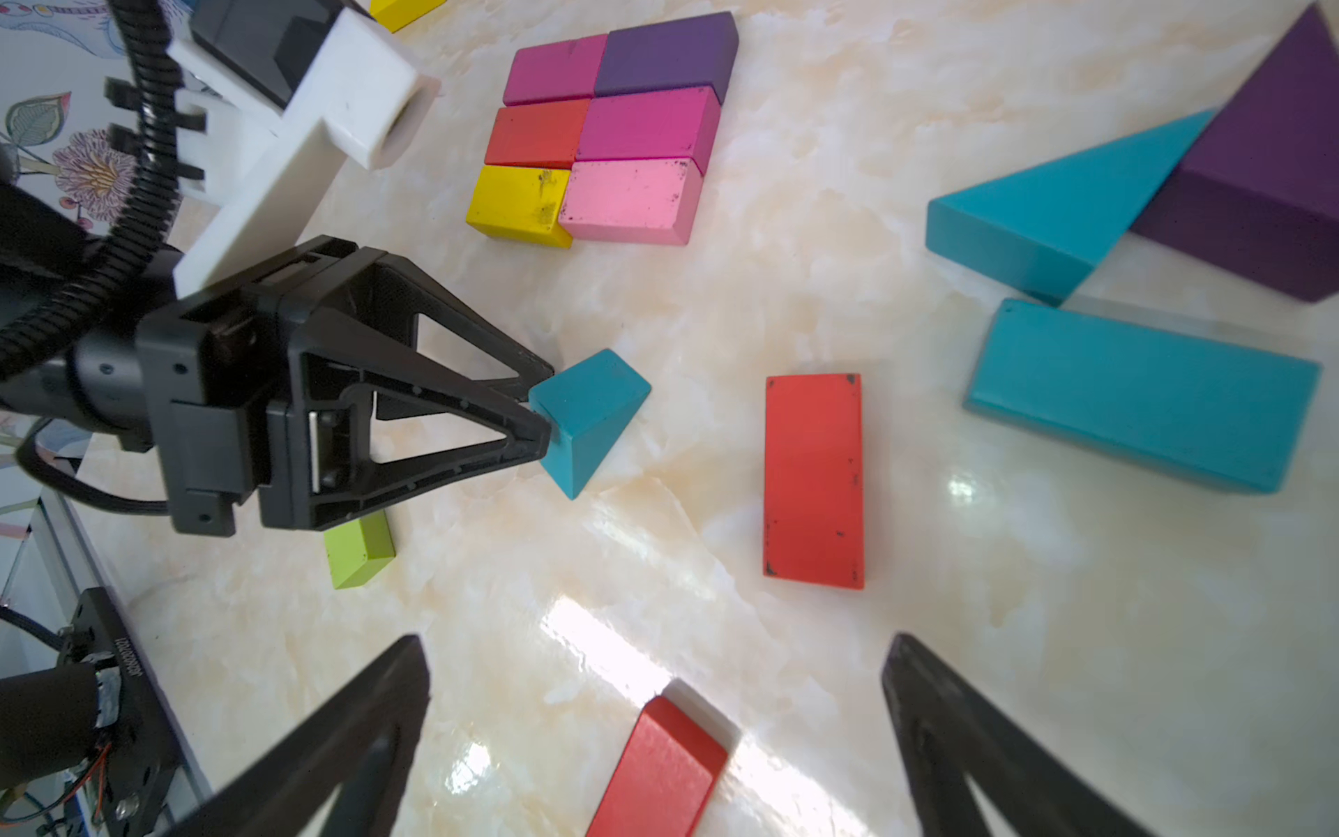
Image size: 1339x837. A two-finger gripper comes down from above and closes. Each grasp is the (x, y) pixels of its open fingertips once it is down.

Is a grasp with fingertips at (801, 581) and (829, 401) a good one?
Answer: No

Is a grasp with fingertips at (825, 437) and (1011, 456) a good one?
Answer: No

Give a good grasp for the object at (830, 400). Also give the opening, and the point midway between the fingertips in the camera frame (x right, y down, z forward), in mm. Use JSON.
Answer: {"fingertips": [[741, 476], [904, 481]], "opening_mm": 52, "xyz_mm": [54, 24, 157]}

